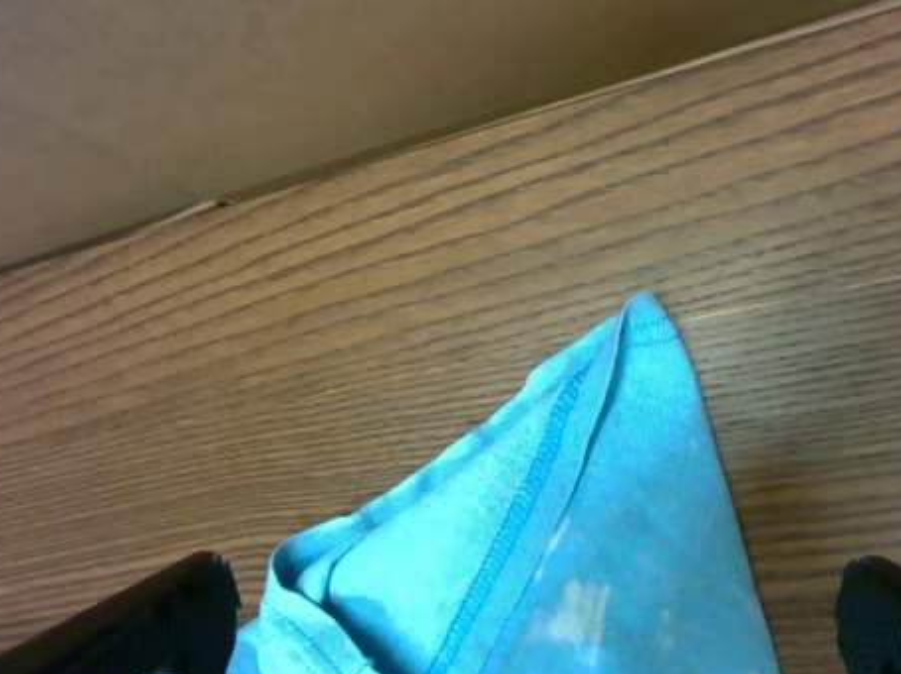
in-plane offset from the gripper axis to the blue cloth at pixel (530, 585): Left 2 mm; down 78 mm.
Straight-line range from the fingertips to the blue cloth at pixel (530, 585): 112 mm.
